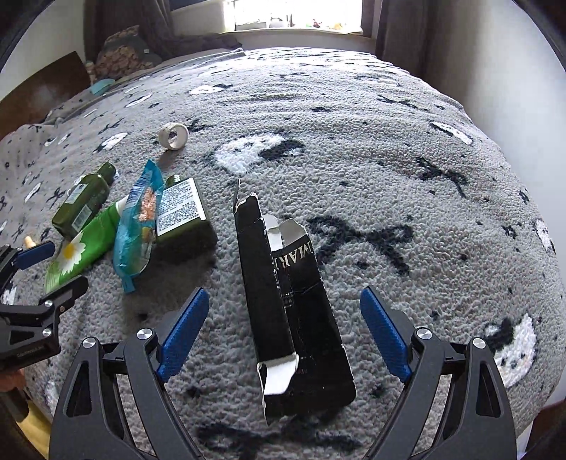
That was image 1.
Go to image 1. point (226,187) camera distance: 18.8cm
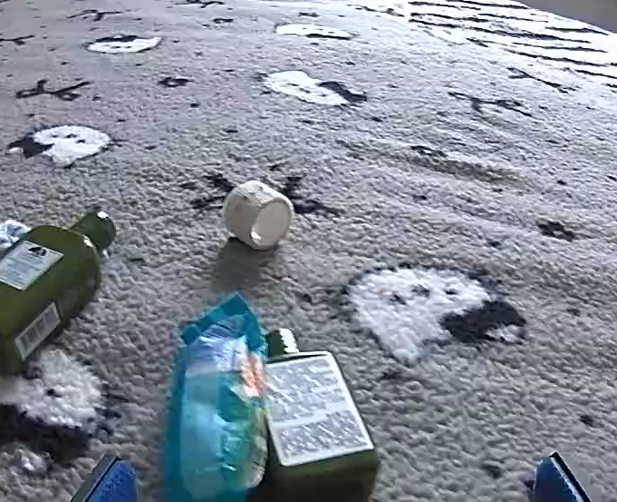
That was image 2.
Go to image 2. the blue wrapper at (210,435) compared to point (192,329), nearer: the blue wrapper at (210,435)
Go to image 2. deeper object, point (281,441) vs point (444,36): point (444,36)
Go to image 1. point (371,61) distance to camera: 61.2cm
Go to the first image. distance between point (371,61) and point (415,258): 88.2cm
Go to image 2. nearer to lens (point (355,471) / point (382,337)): point (355,471)
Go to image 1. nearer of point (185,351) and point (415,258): point (185,351)
